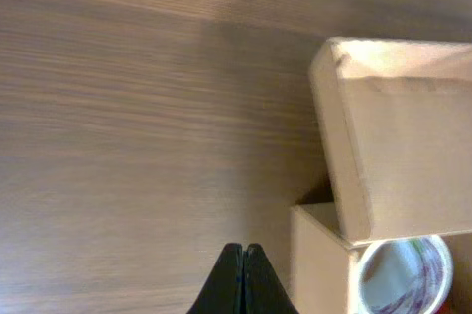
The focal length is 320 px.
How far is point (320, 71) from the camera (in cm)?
26.7
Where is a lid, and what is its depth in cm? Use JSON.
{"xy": [441, 112], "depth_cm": 26.6}
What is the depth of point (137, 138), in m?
0.272
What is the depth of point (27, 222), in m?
0.260
